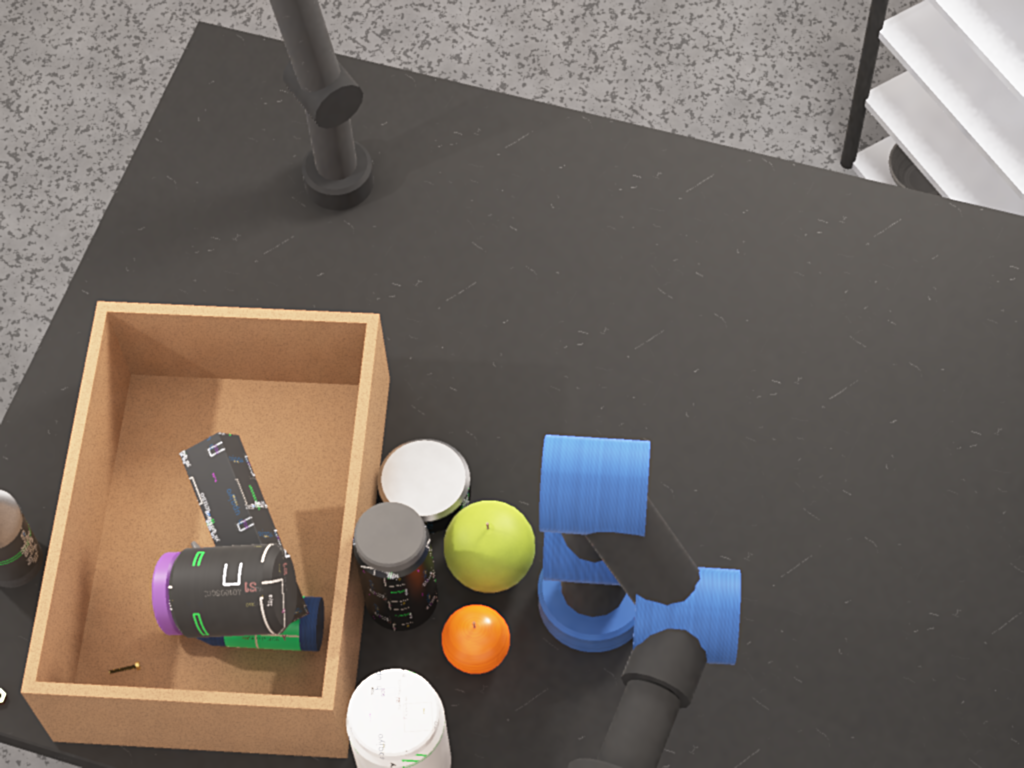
Q: the spot at pixel column 229, row 9 vs the spot at pixel column 350, row 685, which is further away
A: The spot at pixel column 229, row 9
Q: Measure the straight-line distance from the can located at column 426, row 481 to the jar located at column 397, row 723. Round it.
A: ~1 foot
Q: depth from camera for the jar located at column 397, row 723
Round it.
A: ~5 feet
Q: Tell me the distance from the camera to the spot at pixel column 790, row 764. Round it.
A: ~6 feet
